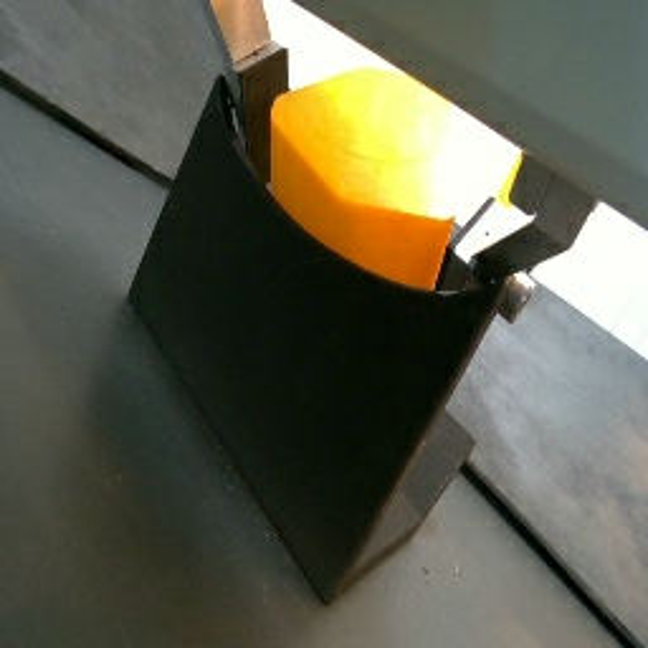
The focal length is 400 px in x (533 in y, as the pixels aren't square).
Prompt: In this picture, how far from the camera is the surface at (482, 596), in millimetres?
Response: roughly 163 mm

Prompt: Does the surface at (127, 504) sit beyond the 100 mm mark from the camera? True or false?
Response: false

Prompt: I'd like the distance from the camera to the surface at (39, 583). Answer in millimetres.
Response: roughly 63 mm

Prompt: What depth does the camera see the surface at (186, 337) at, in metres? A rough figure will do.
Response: roughly 0.14 m

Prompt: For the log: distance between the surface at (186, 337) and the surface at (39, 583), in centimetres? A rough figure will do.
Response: roughly 8 cm

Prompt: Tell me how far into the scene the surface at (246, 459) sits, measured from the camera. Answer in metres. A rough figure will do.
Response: roughly 0.12 m

